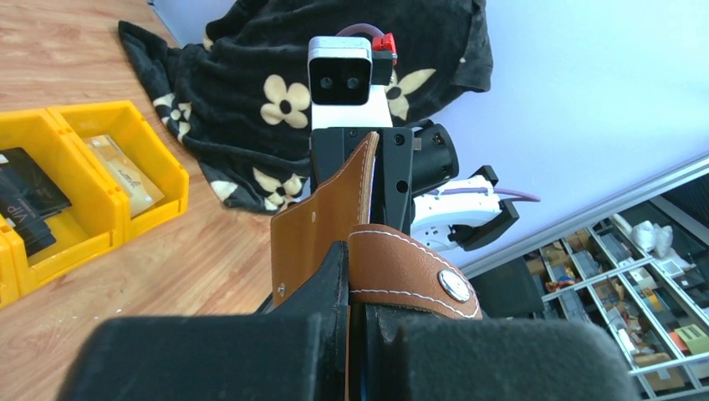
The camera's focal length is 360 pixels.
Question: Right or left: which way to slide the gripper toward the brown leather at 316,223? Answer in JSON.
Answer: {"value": "left"}

